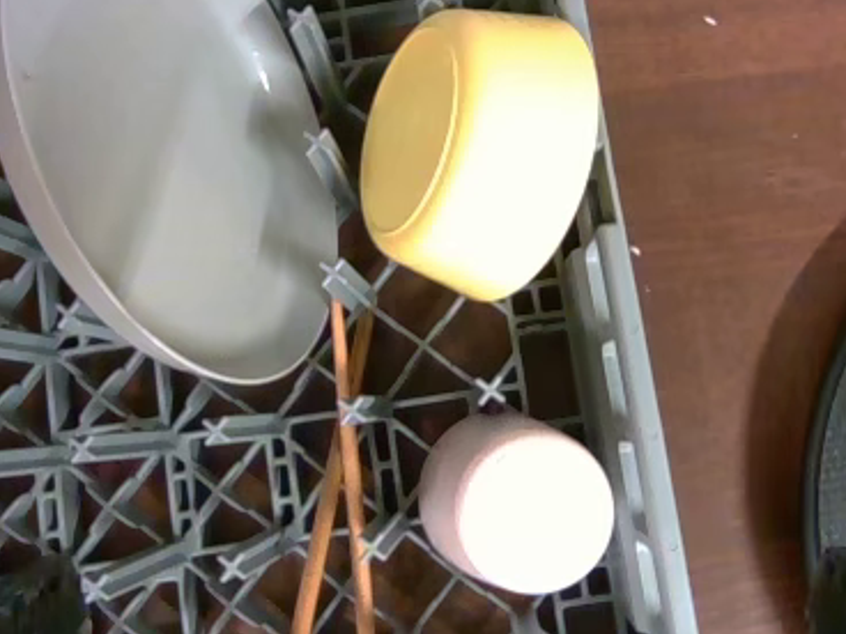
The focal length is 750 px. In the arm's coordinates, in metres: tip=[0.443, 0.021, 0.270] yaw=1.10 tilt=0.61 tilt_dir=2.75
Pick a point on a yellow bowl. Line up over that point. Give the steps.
Yellow bowl: pixel (486, 143)
Where the gripper would land: (474, 494)
Offset right in the image ≈ 0.003 m
Offset up in the image ≈ 0.119 m
Image right, in the arm's axes = (cos(yaw), sin(yaw)) = (cos(1.10), sin(1.10)) = (0.454, 0.891)
Image up, in the arm's axes = (-sin(yaw), cos(yaw)) = (-0.891, 0.454)
Move = offset right × image right + offset up × image up = 0.003 × (0.454, 0.891) + 0.119 × (-0.891, 0.454) = (-0.105, 0.057) m
Target = tip + move = (0.443, 0.021) + (-0.105, 0.057) = (0.338, 0.078) m
Length of the move = √((-0.105)² + 0.057²) = 0.119 m
Lined up already (within 0.02 m)? 0.119 ≥ 0.02, so no
